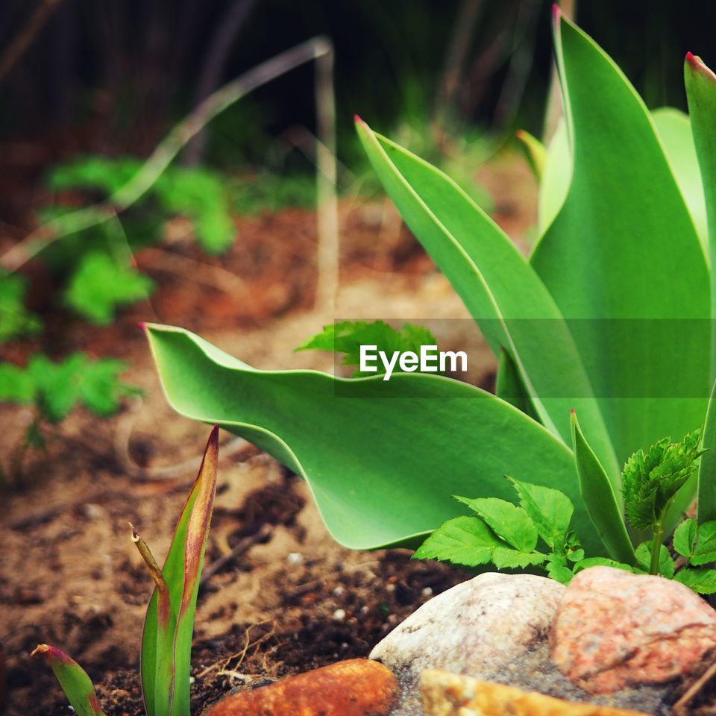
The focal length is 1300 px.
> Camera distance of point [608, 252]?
45.4 cm
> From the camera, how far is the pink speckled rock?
36.3 cm
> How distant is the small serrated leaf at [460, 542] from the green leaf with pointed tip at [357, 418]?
5.4 cm
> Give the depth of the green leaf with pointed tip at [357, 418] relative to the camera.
41.4 cm
